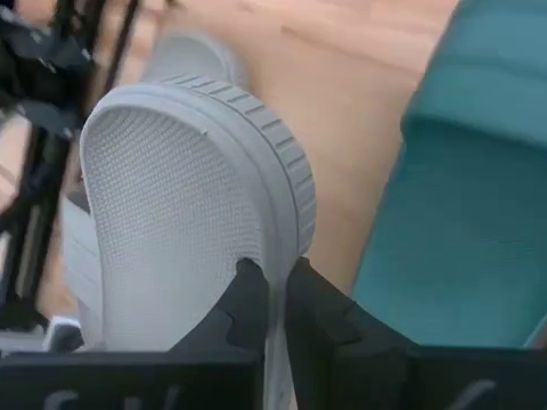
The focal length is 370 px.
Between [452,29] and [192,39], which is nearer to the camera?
[452,29]

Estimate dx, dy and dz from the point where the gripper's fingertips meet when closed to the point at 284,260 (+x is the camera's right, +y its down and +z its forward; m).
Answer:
(0.002, -0.004, -0.006)

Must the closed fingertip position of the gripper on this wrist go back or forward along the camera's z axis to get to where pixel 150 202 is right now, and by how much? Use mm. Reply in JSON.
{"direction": "forward", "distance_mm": 29}

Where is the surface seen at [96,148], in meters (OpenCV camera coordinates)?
(-0.067, -0.021, 0.134)

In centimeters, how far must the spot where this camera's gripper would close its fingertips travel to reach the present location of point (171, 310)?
6.9

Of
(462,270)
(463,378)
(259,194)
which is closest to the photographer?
(463,378)

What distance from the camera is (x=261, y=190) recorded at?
0.101 metres

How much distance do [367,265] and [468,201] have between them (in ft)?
0.191

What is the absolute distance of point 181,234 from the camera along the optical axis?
0.138m

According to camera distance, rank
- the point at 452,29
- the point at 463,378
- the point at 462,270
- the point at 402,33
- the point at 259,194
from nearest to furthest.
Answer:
the point at 463,378, the point at 259,194, the point at 452,29, the point at 462,270, the point at 402,33

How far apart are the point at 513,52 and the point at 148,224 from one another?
0.154m

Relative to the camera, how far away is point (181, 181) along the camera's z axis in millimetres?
126

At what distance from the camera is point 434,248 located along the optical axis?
19.0 centimetres

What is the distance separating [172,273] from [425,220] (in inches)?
4.95

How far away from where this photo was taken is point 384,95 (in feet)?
0.708

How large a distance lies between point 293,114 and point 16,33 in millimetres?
433

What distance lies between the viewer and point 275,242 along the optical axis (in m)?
0.103

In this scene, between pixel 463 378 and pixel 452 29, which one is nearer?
pixel 463 378

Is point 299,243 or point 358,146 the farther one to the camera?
point 358,146

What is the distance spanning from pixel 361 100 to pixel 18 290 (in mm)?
615

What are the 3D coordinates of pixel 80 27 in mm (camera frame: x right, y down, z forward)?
(-256, -235, 466)

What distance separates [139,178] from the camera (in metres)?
0.134

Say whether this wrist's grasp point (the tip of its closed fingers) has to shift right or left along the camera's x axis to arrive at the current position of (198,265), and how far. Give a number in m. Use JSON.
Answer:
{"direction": "left", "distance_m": 0.029}

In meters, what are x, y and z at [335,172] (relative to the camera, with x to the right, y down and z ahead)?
(0.037, -0.020, 0.228)

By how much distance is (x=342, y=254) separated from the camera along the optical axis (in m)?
0.230

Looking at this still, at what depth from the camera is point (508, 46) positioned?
147mm

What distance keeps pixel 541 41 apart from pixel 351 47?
0.099m
